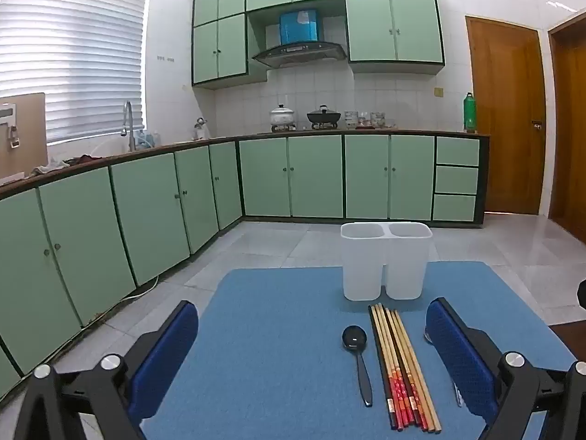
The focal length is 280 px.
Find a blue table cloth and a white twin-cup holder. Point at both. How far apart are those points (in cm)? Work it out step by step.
Blue table cloth: pixel (262, 418), depth: about 25.4 cm
White twin-cup holder: pixel (400, 246), depth: about 43.2 cm
Offset in the image plane: about 26.4 cm
Depth offset = 43.2 - 25.4 = 17.8 cm
Total distance = sqrt(offset in the image plane^2 + depth offset^2) = sqrt(26.4^2 + 17.8^2) = 31.8 cm
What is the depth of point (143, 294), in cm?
136.4
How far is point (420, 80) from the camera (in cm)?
229.3
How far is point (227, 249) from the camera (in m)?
1.977
